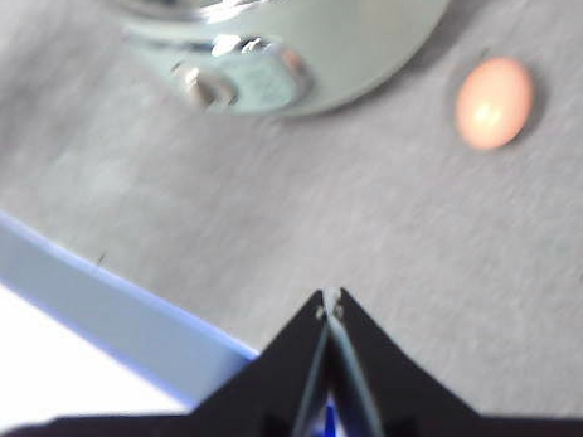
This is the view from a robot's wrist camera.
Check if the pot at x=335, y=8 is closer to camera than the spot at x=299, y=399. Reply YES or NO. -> NO
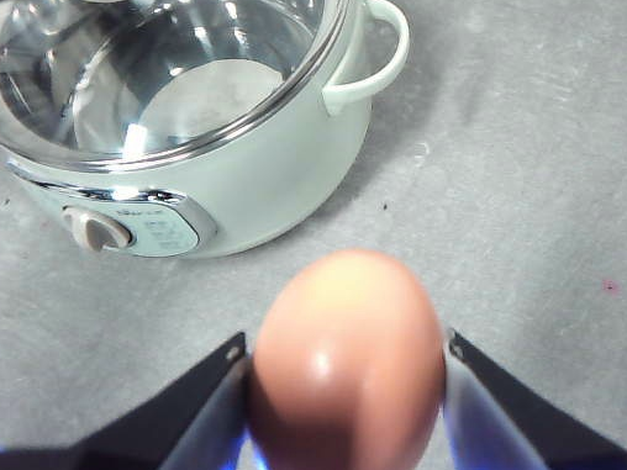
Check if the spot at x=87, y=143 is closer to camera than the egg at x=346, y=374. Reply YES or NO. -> NO
